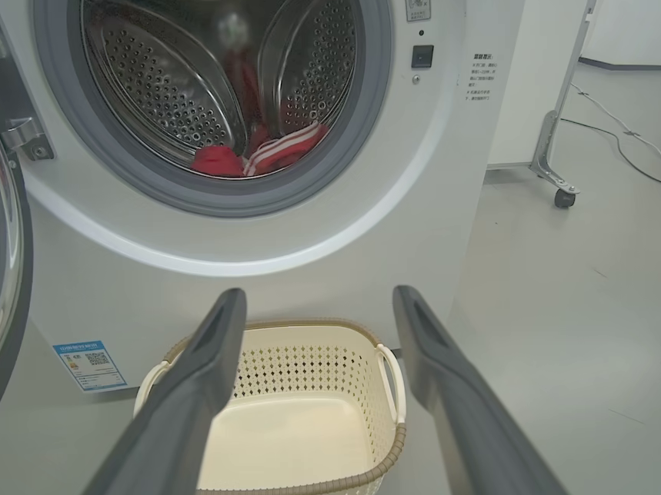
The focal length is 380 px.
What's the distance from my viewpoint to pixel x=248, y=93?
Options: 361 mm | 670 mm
670 mm

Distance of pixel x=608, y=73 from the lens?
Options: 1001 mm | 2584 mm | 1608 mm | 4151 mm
2584 mm

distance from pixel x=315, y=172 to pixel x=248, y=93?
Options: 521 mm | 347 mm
347 mm

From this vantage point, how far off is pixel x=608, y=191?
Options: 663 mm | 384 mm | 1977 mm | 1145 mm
1145 mm

